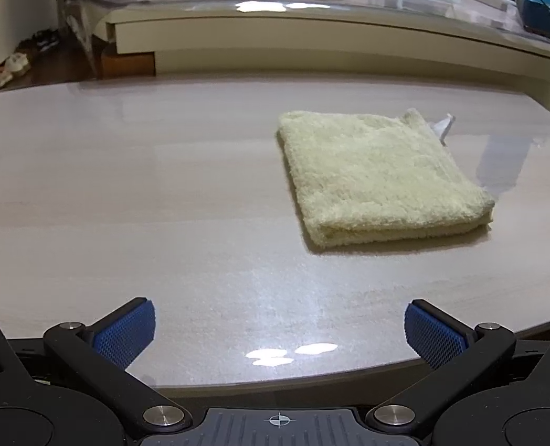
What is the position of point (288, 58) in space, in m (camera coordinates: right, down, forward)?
(0.017, -0.211, 0.473)

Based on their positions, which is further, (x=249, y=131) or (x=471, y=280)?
(x=249, y=131)

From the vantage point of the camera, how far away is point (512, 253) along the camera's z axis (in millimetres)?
239

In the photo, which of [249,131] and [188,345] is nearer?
[188,345]

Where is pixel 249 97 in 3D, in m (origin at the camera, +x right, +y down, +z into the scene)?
(-0.027, -0.133, 0.402)

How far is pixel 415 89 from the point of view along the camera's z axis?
0.458m

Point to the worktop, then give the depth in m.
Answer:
(68, 185), 0.268 m

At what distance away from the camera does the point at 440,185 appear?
0.261 m

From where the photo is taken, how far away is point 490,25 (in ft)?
1.558

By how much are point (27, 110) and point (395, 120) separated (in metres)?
0.393

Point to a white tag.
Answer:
[444,122]

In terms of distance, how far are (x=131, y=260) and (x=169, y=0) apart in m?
0.346

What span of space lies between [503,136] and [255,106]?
276 millimetres

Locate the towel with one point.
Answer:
[378,175]

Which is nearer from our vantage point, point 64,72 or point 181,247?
point 181,247

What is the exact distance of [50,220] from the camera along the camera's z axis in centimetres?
23.6

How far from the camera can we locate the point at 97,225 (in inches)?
9.36

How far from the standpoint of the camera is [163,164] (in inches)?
11.62

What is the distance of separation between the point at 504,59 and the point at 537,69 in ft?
0.269

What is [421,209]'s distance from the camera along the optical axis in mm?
237
